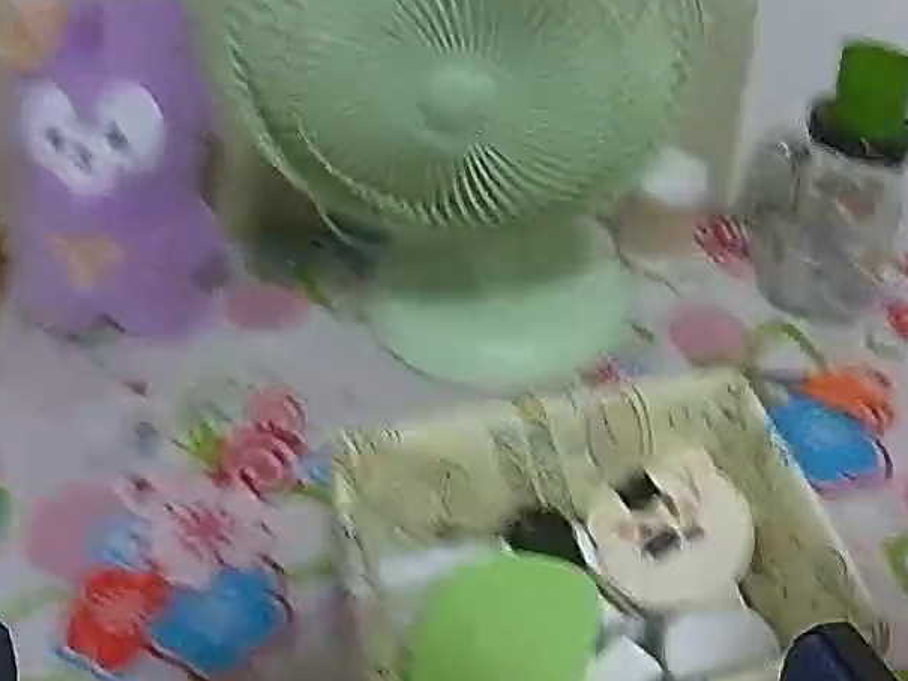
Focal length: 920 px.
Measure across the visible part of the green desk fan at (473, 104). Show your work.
Actual size ≈ 20.7 cm
Edge pixels: (220, 34), (652, 154)
Size in the image = √((652 − 220)² + (154 − 34)²) = 448 px
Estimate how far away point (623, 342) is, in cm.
57.5
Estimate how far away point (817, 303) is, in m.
0.573
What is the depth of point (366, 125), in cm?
39.8
